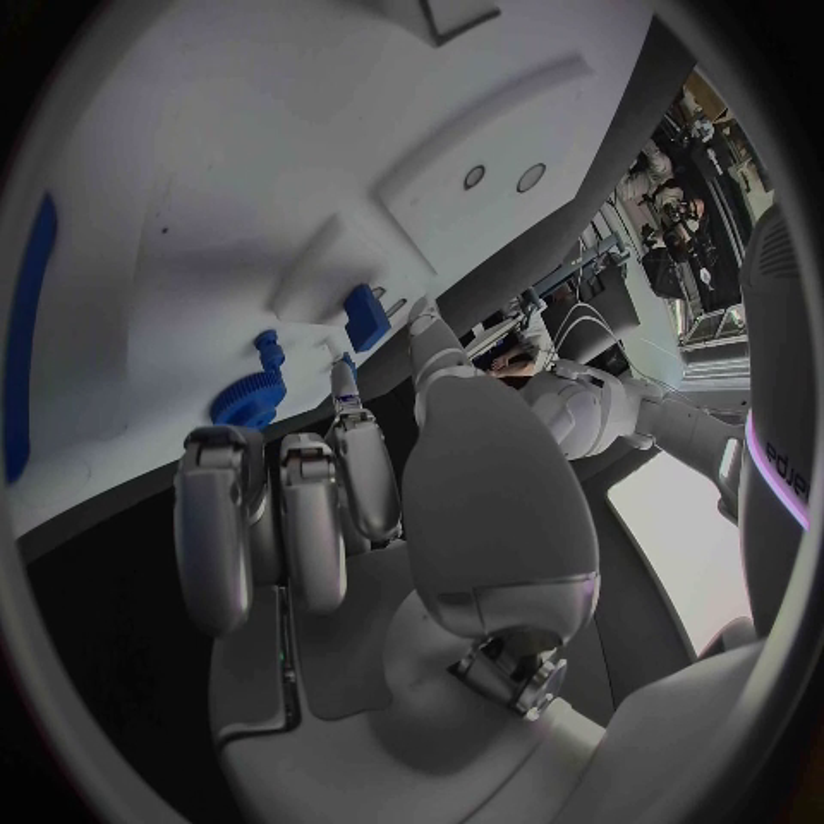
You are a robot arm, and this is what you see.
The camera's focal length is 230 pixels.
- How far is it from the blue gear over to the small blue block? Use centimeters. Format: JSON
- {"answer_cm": 8.7}
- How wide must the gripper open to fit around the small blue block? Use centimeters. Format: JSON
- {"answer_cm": 2.1}
